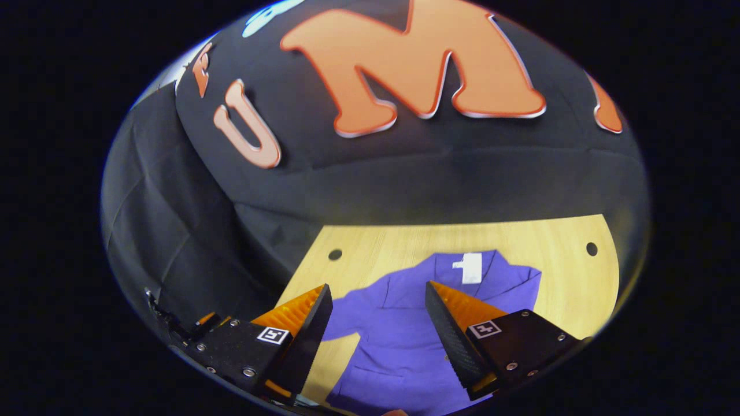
Q1. The surface at (x=236, y=111) is how far from the surface at (x=496, y=112)?
(A) 0.559 m
(B) 1.040 m
A1. A

Q2. From the camera's point of view, which is nearer: the surface at (x=496, y=112) or the surface at (x=243, y=204)?
(A) the surface at (x=496, y=112)
(B) the surface at (x=243, y=204)
A2. A

Q3. I want the one farther from the camera, the surface at (x=337, y=95) or the surface at (x=314, y=160).
(A) the surface at (x=337, y=95)
(B) the surface at (x=314, y=160)
A3. B

Q4. Is the surface at (x=418, y=348) nearer the camera than the surface at (x=358, y=305) is?
(A) Yes
(B) No
A4. A

Q5. How far off is the surface at (x=243, y=204) from the surface at (x=358, y=305)?
(A) 0.753 m
(B) 0.469 m
A5. A

Q6. I want to know how far the surface at (x=236, y=111) is from the camera.
(A) 0.310 m
(B) 0.438 m
A6. A

Q7. From the surface at (x=337, y=95), how far is the surface at (x=418, y=348)?
(A) 0.320 m
(B) 0.579 m
(C) 1.048 m
(D) 0.177 m
A7. B

